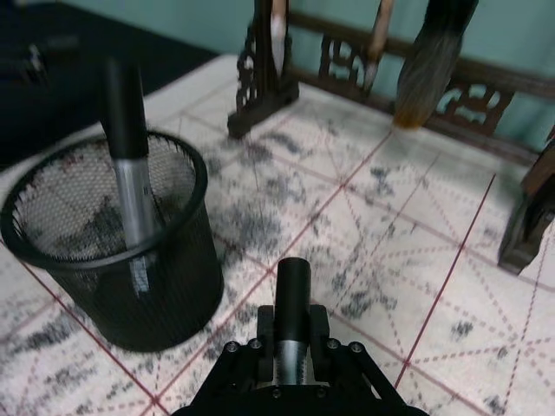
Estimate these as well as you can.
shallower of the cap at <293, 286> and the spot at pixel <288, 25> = the cap at <293, 286>
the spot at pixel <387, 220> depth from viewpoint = 26.0 centimetres
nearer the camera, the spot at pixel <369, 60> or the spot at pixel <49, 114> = the spot at pixel <369, 60>
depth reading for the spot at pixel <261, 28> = 27.9 centimetres
